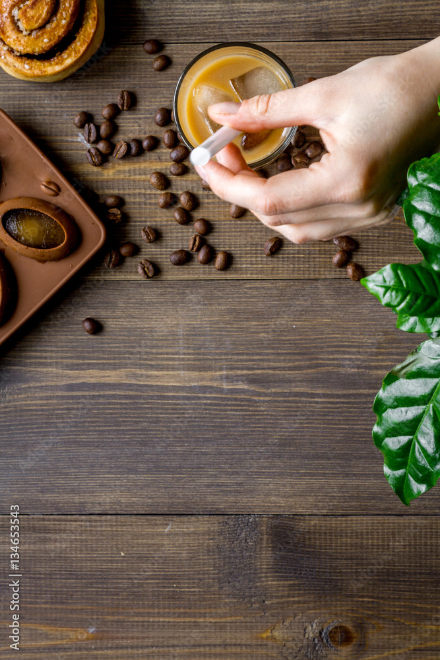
How much is the width of the glass of iced coffee?
A. 3.9 centimetres
B. 8.2 centimetres
C. 1.9 centimetres
Answer:
B
Find the true width of the white drinking straw.
Answer:
0.9 centimetres.
Give the depth of the white drinking straw relative to the camera.
A. 72.6 centimetres
B. 129.1 centimetres
C. 40.8 centimetres
D. 229.8 centimetres
Answer:
C
